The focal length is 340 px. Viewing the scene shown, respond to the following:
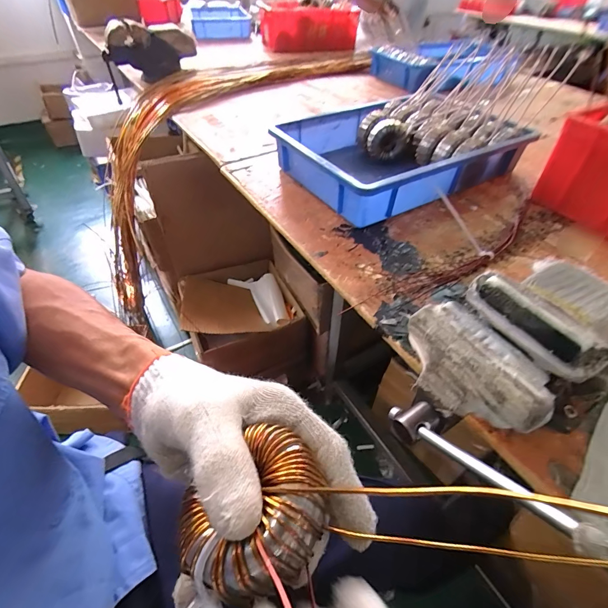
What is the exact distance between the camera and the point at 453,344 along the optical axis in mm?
247

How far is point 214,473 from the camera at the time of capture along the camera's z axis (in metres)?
0.16

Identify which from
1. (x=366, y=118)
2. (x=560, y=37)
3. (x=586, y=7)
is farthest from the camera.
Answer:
(x=586, y=7)

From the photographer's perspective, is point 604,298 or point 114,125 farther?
point 114,125

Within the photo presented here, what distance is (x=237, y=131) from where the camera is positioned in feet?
2.80

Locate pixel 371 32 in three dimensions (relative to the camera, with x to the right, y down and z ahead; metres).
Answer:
(0.271, -1.093, 1.371)

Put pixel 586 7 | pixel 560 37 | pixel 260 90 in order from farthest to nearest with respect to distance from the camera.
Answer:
pixel 586 7 > pixel 560 37 > pixel 260 90

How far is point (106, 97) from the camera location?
1.95m

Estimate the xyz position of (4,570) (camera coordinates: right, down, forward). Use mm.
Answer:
(-211, 188, 241)

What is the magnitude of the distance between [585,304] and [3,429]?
46.1 cm

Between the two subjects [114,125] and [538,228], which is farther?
[114,125]

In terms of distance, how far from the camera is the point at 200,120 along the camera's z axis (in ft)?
2.80

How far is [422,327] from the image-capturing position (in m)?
0.26

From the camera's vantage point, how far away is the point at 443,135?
1.945ft

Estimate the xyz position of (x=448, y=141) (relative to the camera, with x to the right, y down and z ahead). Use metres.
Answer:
(0.248, -0.279, 0.587)

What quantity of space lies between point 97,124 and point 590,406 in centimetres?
190.3

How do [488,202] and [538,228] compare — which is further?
[488,202]

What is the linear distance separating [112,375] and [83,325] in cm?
6.5

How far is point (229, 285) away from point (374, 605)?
105.9cm

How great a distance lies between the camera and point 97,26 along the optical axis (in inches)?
63.58

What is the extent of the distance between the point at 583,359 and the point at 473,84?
26.29 inches

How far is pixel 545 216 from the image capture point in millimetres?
565

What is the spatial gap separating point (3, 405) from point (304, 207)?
47.6cm
